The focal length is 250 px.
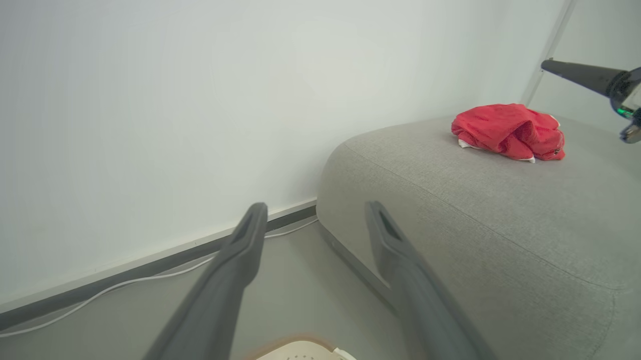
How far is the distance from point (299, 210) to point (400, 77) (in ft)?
1.766

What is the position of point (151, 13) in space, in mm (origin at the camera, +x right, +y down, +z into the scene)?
(-272, -281, 371)

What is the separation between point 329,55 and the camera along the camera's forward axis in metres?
0.592

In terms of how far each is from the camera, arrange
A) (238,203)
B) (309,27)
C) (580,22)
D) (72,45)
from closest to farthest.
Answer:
(72,45), (309,27), (238,203), (580,22)

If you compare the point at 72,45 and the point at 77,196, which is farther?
the point at 77,196

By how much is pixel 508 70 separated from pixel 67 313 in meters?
1.853

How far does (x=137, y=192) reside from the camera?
0.498 metres

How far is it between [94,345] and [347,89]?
81.6 cm

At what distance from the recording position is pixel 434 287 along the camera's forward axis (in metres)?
0.066

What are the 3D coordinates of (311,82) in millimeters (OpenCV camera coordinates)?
(-26, -267, 604)

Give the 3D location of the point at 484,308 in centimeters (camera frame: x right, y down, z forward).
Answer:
(23.3, 17.1, 34.2)

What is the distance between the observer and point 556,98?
4.248ft

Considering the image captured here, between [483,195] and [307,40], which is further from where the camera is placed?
[307,40]

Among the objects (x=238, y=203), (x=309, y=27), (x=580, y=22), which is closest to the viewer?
(x=309, y=27)

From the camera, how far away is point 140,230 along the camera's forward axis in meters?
0.542

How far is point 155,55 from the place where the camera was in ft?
1.320

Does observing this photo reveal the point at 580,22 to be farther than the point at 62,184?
Yes

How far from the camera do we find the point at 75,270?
49.7 cm

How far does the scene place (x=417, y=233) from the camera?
41.4 centimetres

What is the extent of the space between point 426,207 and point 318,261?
1.259 feet

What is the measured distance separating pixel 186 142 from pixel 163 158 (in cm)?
5.5

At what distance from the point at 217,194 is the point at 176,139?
171 mm

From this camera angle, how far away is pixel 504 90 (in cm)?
128.1
